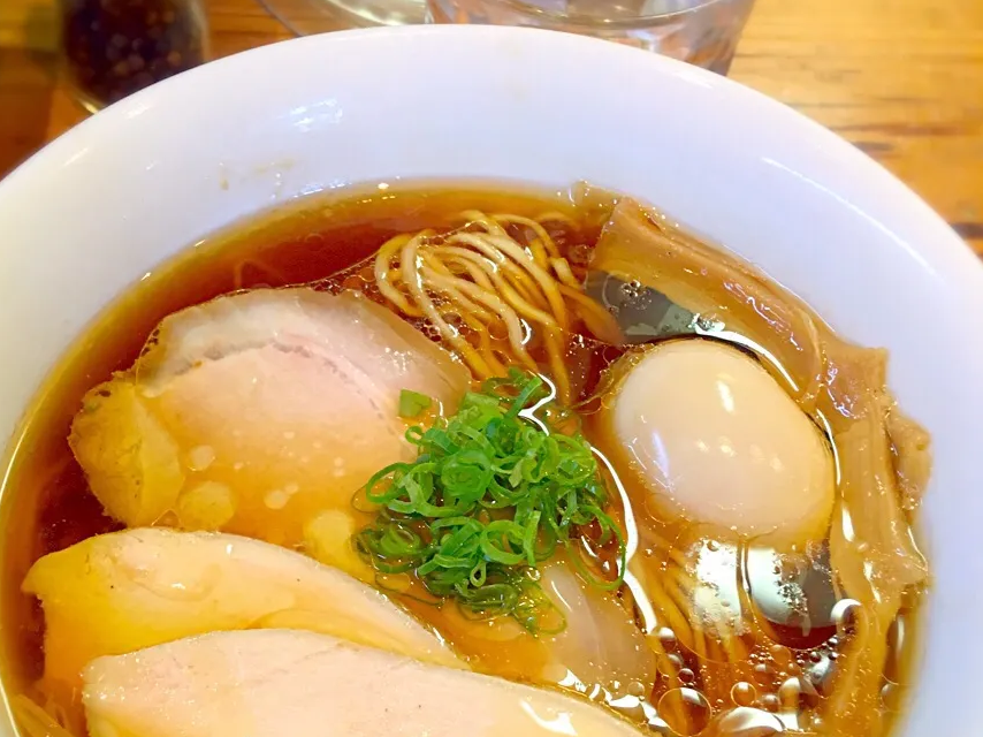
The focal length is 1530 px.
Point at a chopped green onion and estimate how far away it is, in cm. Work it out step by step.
Pixel: (494, 504)
Edge pixels: (358, 493), (611, 516)
Apparent span = sqrt((611 - 358)**2 + (516 - 493)**2) = 254 px
Real span ~ 5.0 cm
Distance = focal length * real span / apparent span = 1530 * 5.0 / 254 = 30.1 cm
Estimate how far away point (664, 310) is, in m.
0.34
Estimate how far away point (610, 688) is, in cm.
29.7
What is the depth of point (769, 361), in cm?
33.3
